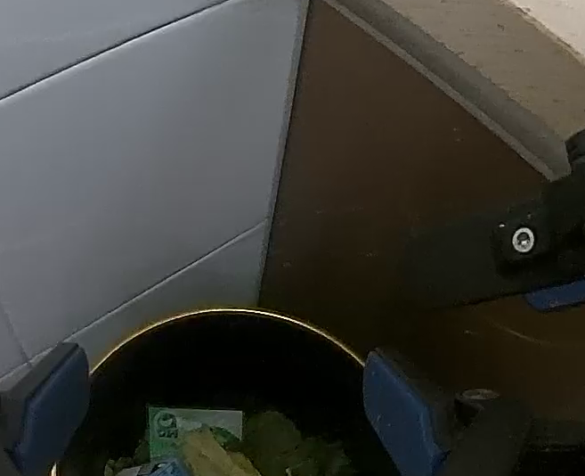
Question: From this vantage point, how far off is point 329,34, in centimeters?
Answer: approximately 37.6 cm

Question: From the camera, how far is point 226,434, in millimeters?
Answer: approximately 475 mm

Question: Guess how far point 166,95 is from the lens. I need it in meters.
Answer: approximately 0.366 m

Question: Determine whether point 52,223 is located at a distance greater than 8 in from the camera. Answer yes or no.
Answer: yes

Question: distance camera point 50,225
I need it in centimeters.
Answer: approximately 37.2 cm

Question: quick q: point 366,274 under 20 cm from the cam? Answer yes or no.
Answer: no

